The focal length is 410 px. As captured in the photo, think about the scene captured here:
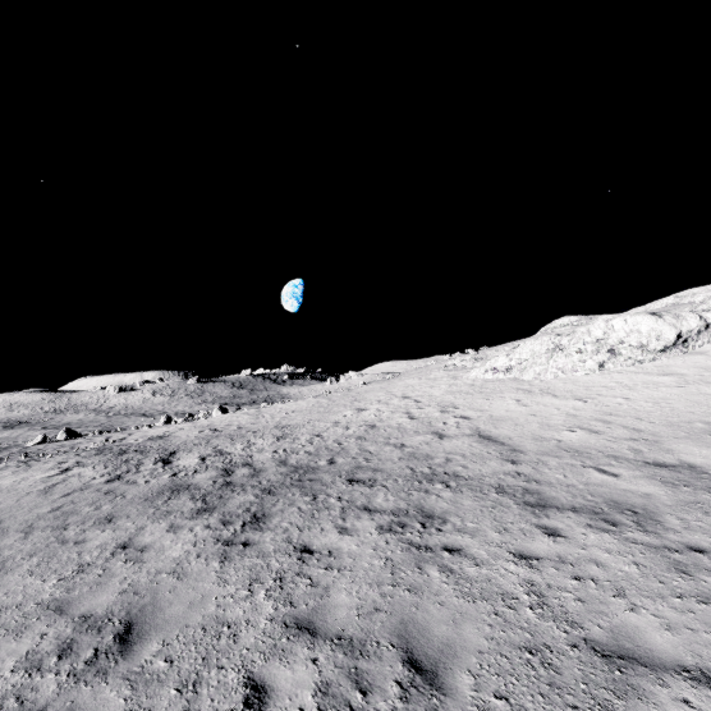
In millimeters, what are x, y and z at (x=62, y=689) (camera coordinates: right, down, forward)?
(-3507, 4006, 5166)

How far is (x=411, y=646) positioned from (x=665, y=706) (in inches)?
109

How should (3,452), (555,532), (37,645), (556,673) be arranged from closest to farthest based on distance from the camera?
1. (556,673)
2. (37,645)
3. (555,532)
4. (3,452)

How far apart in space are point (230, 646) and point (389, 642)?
2.14 m

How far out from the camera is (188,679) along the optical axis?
520 cm

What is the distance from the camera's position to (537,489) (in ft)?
33.0

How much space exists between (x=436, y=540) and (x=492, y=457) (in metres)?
5.35

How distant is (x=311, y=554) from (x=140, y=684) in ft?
11.0

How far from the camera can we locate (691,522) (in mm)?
7725

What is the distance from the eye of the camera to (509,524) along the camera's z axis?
841 centimetres

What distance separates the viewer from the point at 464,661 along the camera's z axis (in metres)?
5.14

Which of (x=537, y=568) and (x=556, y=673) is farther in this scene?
(x=537, y=568)

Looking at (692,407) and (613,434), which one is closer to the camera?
(613,434)

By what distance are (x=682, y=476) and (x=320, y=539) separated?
8.65m

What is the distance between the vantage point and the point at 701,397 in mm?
14818

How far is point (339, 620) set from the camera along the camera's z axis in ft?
19.8

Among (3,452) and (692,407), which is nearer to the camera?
(692,407)

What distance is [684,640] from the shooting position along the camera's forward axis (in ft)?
17.0

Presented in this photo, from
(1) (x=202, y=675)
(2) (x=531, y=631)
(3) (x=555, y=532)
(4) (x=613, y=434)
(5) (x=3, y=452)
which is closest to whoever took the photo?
(1) (x=202, y=675)

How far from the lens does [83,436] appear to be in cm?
4874

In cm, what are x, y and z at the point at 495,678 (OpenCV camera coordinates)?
(164, 375, 487)

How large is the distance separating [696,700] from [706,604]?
1802mm

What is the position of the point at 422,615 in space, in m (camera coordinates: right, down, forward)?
(0.98, 3.75, 6.03)
